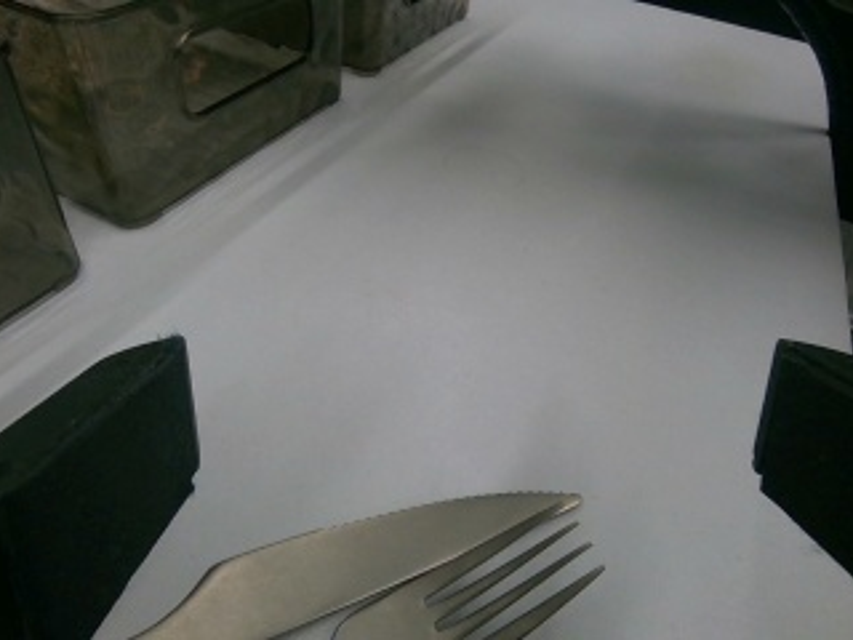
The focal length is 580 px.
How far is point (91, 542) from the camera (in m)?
0.066
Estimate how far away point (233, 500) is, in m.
0.153
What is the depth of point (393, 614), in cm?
13.6
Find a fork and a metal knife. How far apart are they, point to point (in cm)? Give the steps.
Fork: at (414, 614), depth ≈ 13.7 cm
Metal knife: at (318, 572), depth ≈ 14.1 cm
Gap in the image plane ≈ 2.5 cm
Depth gap = 14.1 − 13.7 = 0.4 cm
Straight-line distance = √(gap in the image plane² + depth gap²) = √(2.5² + 0.4²) = 2.5 cm
